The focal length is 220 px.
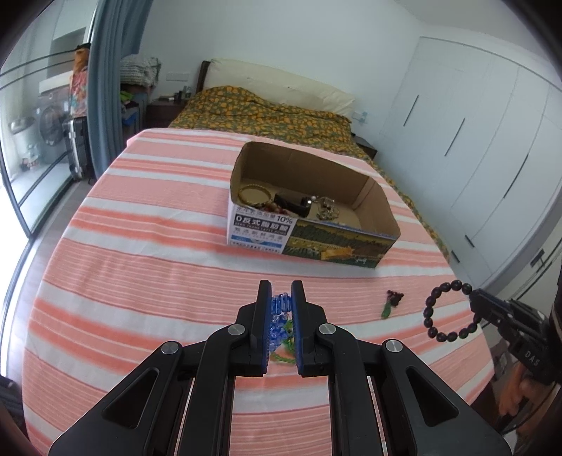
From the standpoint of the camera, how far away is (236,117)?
173.7 centimetres

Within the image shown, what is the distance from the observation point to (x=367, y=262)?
368 millimetres

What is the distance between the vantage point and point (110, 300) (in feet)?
0.659

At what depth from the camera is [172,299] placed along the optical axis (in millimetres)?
238

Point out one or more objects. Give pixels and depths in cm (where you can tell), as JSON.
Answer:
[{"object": "blue crystal bracelet", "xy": [279, 315]}, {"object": "cardboard box", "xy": [309, 225], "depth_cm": 29.9}]

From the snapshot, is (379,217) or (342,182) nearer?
(379,217)

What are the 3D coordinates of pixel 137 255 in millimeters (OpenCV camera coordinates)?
(-202, 33, 261)

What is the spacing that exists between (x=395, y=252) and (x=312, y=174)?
0.258m

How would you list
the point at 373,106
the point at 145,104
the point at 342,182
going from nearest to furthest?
the point at 342,182 → the point at 145,104 → the point at 373,106

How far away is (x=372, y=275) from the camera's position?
0.369m

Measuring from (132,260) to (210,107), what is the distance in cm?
188.0

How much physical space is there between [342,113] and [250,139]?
6.845ft

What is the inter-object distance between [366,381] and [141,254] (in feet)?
1.016

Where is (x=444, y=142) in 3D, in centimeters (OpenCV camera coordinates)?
(172.3, -92.9, 161.6)

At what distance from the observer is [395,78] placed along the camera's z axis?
201.0 centimetres

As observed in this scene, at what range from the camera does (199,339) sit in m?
0.214

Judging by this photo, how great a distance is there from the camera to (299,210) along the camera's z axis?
1.331 feet

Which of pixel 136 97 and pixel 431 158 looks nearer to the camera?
pixel 136 97
